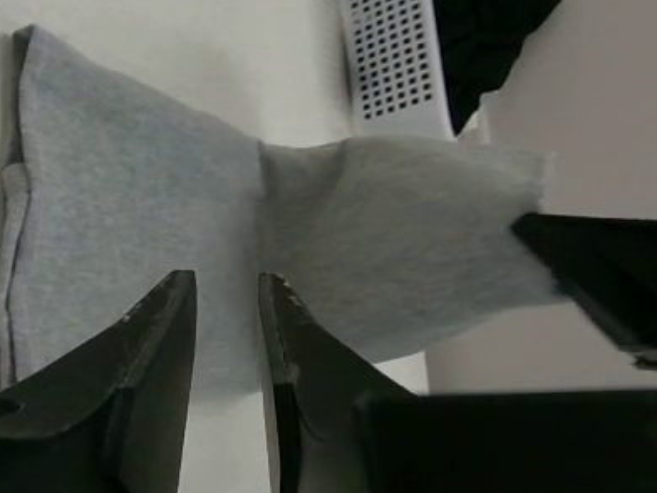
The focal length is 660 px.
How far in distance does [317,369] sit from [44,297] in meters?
0.234

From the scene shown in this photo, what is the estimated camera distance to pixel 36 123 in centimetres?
29.3

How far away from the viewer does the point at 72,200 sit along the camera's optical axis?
30.8 cm

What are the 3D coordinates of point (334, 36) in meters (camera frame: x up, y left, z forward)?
(0.221, -0.006, 0.682)

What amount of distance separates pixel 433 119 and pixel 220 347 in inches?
13.10

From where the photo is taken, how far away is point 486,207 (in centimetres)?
36.0

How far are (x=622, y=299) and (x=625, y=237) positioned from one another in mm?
31

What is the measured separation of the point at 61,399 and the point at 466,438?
0.057m

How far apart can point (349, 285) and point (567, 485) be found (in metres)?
0.359

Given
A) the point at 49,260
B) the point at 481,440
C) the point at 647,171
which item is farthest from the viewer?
the point at 647,171

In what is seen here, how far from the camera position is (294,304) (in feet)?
0.402

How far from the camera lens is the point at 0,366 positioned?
0.860 ft

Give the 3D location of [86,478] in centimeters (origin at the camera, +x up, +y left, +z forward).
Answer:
(-2.3, 2.4, 6.3)

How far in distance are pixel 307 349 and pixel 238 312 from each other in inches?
13.18

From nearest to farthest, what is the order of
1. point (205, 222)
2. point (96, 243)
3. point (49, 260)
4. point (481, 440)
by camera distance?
point (481, 440)
point (49, 260)
point (96, 243)
point (205, 222)

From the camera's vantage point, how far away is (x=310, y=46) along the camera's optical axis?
621 mm

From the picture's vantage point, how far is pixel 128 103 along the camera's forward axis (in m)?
0.358

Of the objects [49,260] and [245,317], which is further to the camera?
[245,317]

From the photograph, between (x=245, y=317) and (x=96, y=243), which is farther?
(x=245, y=317)

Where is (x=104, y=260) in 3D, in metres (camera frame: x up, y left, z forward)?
(-0.007, 0.114, 0.322)

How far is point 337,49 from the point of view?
68.8 cm

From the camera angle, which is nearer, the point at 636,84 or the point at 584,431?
the point at 584,431

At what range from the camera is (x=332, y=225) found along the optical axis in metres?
0.404
